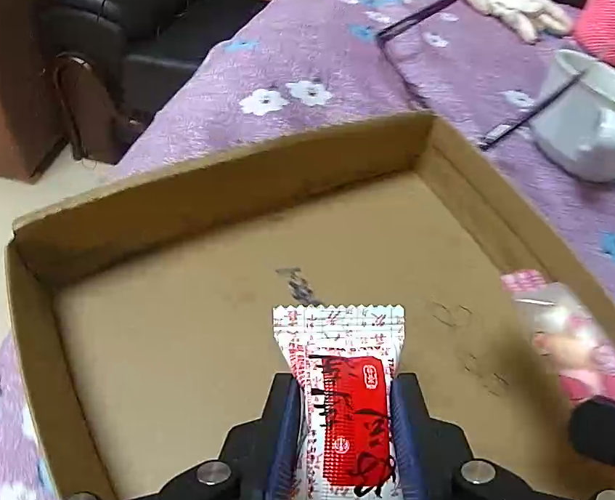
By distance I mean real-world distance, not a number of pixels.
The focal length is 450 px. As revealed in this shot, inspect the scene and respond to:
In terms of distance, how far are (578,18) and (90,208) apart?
54.7 cm

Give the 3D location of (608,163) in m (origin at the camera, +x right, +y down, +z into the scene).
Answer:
(0.190, -0.058, 0.235)

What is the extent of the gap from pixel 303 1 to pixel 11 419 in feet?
1.229

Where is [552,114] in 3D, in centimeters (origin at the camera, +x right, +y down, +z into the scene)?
(15.1, -8.7, 24.1)

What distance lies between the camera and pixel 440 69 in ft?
1.035

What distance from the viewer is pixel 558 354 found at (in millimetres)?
114

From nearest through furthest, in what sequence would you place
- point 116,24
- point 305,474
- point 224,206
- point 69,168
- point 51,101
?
point 305,474
point 224,206
point 116,24
point 51,101
point 69,168

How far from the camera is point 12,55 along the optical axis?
0.881m

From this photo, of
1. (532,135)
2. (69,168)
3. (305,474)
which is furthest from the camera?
(69,168)

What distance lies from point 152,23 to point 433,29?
2.841ft

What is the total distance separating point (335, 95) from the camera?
26.6cm

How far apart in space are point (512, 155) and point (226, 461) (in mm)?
251

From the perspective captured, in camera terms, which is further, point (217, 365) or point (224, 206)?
point (224, 206)

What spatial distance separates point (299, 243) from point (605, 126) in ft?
0.579

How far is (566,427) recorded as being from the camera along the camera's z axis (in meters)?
0.158

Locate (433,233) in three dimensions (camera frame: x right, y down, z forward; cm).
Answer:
(6.2, -0.8, 21.3)

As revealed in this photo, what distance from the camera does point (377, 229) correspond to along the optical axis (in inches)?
8.24

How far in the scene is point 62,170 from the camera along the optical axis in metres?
1.227

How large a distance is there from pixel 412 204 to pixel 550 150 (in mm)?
119

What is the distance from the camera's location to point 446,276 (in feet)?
0.651

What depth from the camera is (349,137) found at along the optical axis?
0.198 m

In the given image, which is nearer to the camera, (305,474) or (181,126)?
(305,474)
